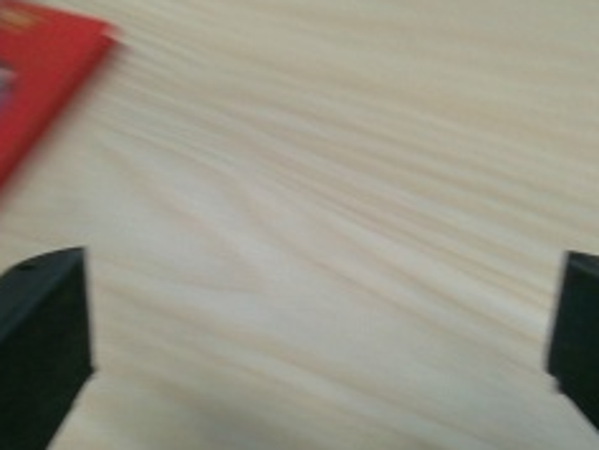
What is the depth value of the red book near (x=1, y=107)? 15.8 centimetres
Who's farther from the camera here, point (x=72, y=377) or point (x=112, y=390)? point (x=112, y=390)
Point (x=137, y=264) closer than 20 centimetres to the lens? yes
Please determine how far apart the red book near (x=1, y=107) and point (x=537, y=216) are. 15.9 centimetres
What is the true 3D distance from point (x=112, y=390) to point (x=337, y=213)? 7.5 centimetres
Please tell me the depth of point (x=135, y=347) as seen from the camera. 13.0 centimetres
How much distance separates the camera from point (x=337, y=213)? 15.6 centimetres
